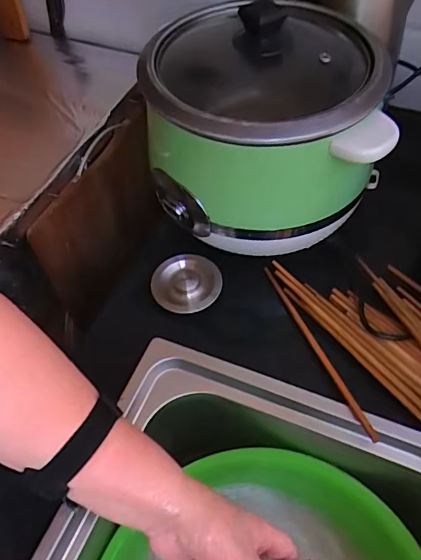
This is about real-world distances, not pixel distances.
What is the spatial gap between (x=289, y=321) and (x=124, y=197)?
365 mm

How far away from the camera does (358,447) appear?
18.96 inches

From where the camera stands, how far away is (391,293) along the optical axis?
0.551m

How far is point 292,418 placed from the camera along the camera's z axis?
49.6cm

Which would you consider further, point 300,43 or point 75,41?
point 75,41

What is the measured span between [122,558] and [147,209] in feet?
1.725

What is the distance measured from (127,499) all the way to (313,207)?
1.107 feet

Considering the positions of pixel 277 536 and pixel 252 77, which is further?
pixel 252 77

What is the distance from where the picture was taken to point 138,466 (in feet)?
1.165

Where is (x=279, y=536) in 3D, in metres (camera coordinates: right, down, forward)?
(0.058, 0.215, 0.400)

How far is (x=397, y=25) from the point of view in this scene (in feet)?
1.970

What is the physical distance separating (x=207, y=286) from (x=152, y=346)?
10.0 cm

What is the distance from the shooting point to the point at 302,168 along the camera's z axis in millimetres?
466

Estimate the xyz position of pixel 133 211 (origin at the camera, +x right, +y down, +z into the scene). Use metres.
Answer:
(-0.133, -0.120, 0.828)

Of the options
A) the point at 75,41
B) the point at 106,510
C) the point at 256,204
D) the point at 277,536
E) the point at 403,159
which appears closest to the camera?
the point at 106,510

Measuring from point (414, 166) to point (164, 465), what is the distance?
0.461m

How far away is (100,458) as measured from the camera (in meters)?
0.347

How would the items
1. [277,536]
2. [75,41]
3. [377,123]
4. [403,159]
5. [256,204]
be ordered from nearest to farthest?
[277,536], [377,123], [256,204], [403,159], [75,41]

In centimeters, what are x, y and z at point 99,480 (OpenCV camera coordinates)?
(-7.9, 14.4, 34.5)

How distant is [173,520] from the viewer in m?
0.353

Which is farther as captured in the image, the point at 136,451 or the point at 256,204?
the point at 256,204

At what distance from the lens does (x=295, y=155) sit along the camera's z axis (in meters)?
0.449

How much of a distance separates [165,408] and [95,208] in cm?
41.7
